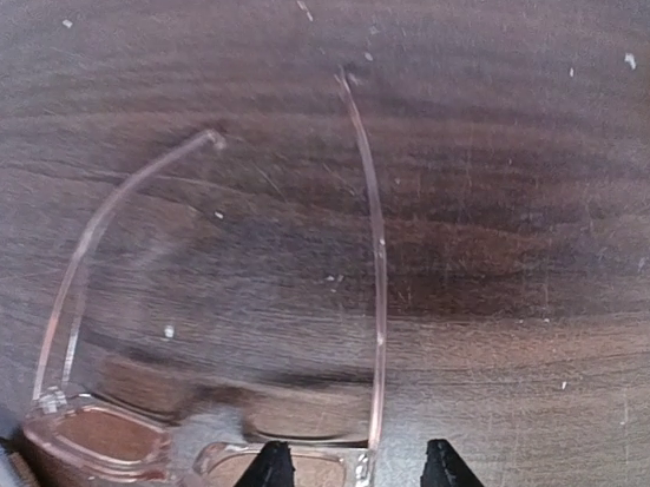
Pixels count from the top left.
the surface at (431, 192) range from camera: 13.8 cm.
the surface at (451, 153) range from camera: 13.6 cm.
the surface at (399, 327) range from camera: 14.0 cm.
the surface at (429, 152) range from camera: 13.8 cm.
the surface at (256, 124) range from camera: 14.9 cm.
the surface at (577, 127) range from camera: 12.7 cm.
